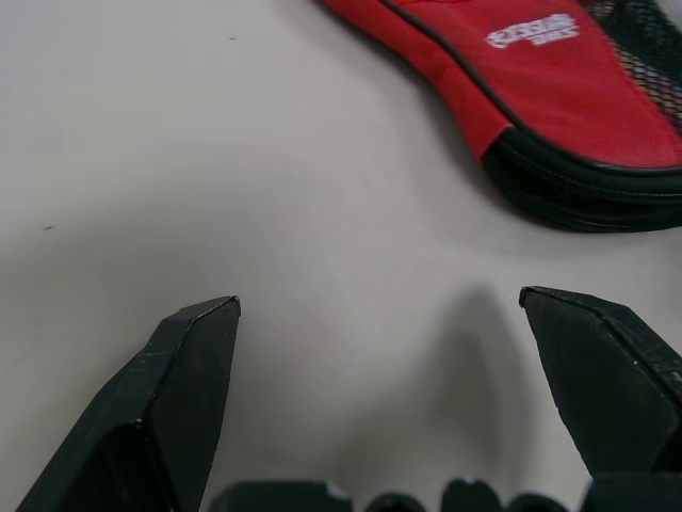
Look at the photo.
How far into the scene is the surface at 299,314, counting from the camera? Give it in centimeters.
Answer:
11.4 cm
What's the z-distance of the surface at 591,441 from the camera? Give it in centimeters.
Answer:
7.5 cm
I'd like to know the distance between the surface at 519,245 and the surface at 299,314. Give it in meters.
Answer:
0.073 m
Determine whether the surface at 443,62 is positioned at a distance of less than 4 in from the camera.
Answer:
no
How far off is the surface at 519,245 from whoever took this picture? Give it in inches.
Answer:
5.2 in
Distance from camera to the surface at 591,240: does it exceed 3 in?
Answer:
yes
